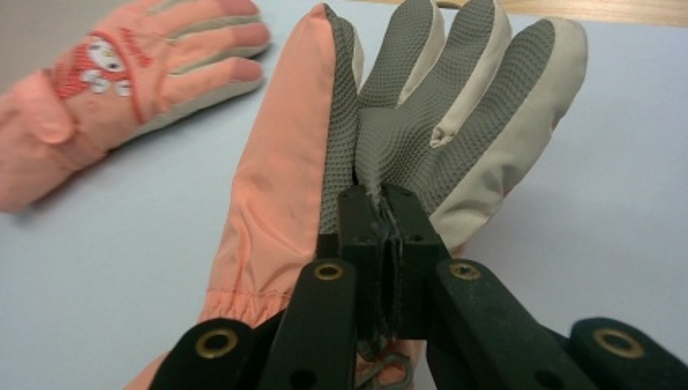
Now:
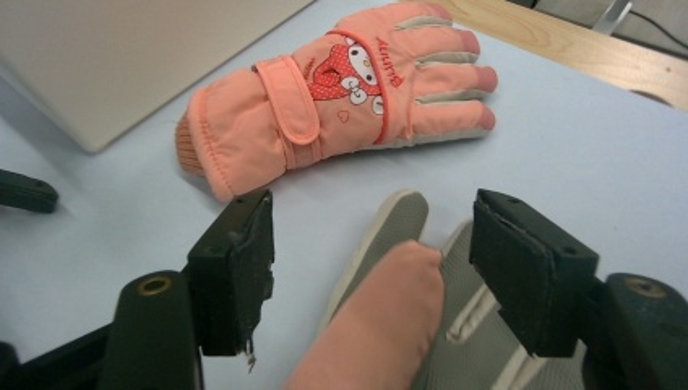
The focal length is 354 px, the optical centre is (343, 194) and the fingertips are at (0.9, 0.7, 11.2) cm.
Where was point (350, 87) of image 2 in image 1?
[90, 79]
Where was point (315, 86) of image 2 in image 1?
[62, 88]
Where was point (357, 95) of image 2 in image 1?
[99, 84]
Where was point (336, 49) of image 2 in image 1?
[79, 49]
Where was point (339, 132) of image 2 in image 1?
[95, 122]
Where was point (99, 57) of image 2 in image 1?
out of view
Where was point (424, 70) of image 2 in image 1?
[178, 44]
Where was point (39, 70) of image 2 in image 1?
out of view
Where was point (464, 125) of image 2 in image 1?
[217, 83]
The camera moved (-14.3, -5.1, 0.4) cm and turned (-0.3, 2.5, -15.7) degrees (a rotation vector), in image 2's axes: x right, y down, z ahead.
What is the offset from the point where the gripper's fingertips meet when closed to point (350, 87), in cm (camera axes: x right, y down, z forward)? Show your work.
Match in image 1: (90, 79)
Lens distortion: small
Corrected for the turn = (90, 79) rotated by (0.3, -2.5, 15.7) degrees = (108, 5)
Disparity in x = 108 - 350 = -242 px
Pixels from centre = 108 - 343 = -235 px
Depth = (focal length * move right - pixels from centre * move ahead) / disparity = (354 * (-14.3) - (-235) * 0.4) / (-242) = (-5062.2 - (-94)) / (-242) = -4968.2 / (-242) = 20.5 cm
Right of the camera = (x - centre x) * depth / focal length = (350 - 343) * 20.5 / 354 = 0.4 cm
Down from the camera = (y - centre y) * depth / focal length = (87 - 194) * 20.5 / 354 = -6.2 cm
Offset = (right, down, depth) - fingertips = (0.4, -6.2, 20.5) - (0.9, 0.7, 11.2) = (-0.5, -6.9, 9.3) cm
Would closing now pinch that exact spot? no
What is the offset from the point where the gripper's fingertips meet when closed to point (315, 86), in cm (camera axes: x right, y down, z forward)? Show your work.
Match in image 1: (62, 88)
Lens distortion: small
Corrected for the turn = (62, 88) rotated by (0.3, -2.5, 15.7) degrees = (77, 5)
Disparity in x = 77 - 315 = -238 px
Pixels from centre = 77 - 343 = -266 px
Depth = (focal length * move right - pixels from centre * move ahead) / disparity = (354 * (-14.3) - (-266) * 0.4) / (-238) = (-5062.2 - (-106.4)) / (-238) = -4955.8 / (-238) = 20.8 cm
Right of the camera = (x - centre x) * depth / focal length = (315 - 343) * 20.8 / 354 = -1.6 cm
Down from the camera = (y - centre y) * depth / focal length = (86 - 194) * 20.8 / 354 = -6.3 cm
Offset = (right, down, depth) - fingertips = (-1.6, -6.3, 20.8) - (0.9, 0.7, 11.2) = (-2.5, -7.0, 9.6) cm
Would closing now pinch that exact spot? no
